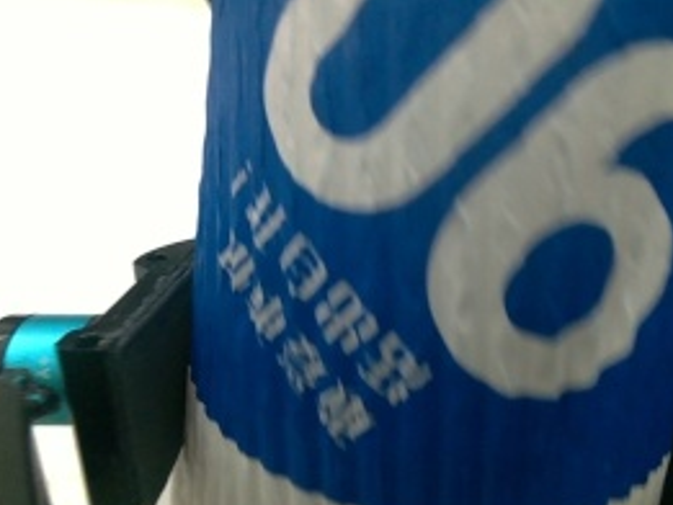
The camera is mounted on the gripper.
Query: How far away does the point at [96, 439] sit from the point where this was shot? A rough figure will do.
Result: 3 in
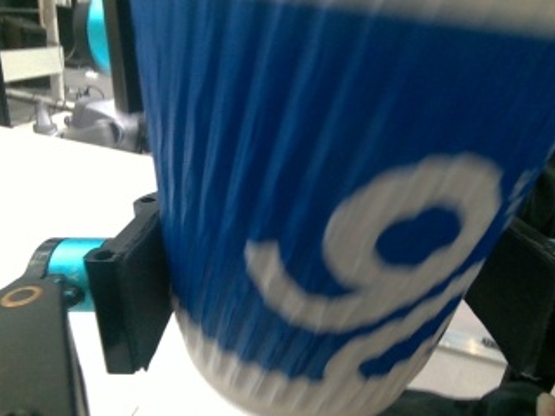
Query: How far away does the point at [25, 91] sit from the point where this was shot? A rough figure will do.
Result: 96 in
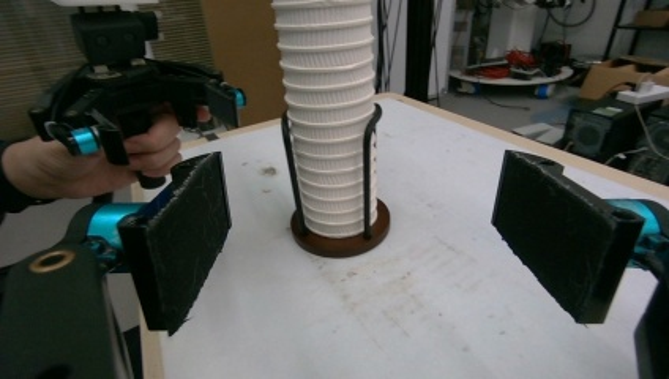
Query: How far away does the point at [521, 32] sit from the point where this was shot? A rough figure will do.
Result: 107 in
